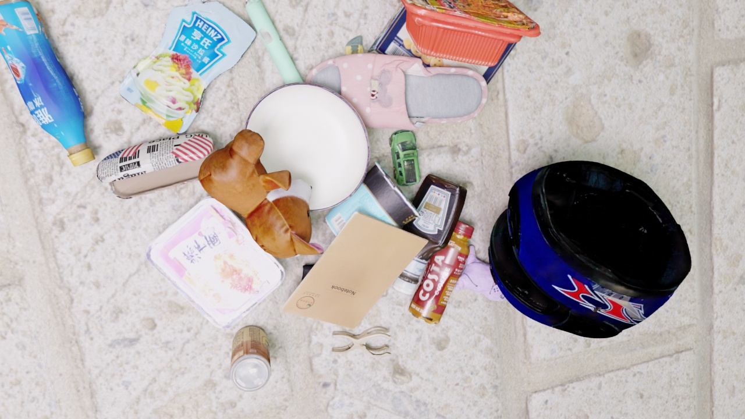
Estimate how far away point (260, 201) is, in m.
0.694
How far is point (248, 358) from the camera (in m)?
0.788
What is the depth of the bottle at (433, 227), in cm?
86.9
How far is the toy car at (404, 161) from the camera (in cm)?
85.8
